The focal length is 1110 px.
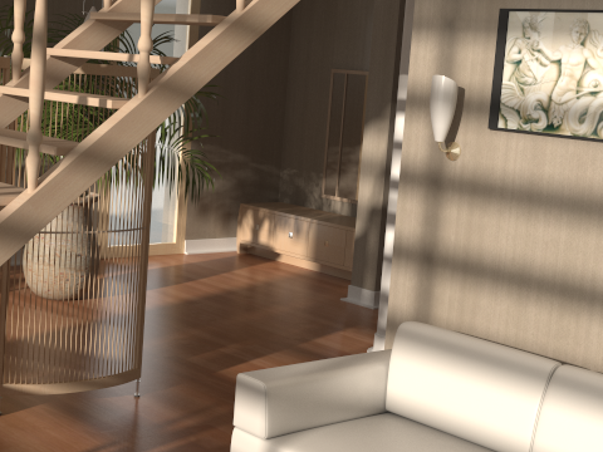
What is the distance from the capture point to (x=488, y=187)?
4574mm

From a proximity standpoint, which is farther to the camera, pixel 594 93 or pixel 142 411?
pixel 142 411

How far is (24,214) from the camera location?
12.2 ft

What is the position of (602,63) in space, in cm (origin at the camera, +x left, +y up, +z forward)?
(-112, 61, 414)

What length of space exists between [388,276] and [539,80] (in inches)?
101

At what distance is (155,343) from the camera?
6695mm

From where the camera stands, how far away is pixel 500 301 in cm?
455

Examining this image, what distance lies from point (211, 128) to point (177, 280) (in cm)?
180

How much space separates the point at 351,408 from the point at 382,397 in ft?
0.57

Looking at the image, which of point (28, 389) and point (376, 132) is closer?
point (28, 389)

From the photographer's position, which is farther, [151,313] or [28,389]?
[151,313]

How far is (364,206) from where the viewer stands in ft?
27.1

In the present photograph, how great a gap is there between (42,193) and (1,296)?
1.49 m

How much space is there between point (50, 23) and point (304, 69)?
2531mm

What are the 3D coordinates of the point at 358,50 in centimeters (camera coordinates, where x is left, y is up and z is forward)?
(-50, 154, 973)

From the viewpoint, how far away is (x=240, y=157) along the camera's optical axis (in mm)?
10200

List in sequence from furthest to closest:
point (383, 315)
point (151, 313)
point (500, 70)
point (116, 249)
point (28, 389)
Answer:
point (116, 249) → point (151, 313) → point (383, 315) → point (28, 389) → point (500, 70)

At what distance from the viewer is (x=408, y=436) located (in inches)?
159

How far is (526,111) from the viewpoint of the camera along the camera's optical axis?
440cm

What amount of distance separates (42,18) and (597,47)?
2.02m

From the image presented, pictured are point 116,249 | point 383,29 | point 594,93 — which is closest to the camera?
point 594,93

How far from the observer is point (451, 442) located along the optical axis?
4.02 m

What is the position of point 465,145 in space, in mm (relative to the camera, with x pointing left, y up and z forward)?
(-687, 340, 4656)
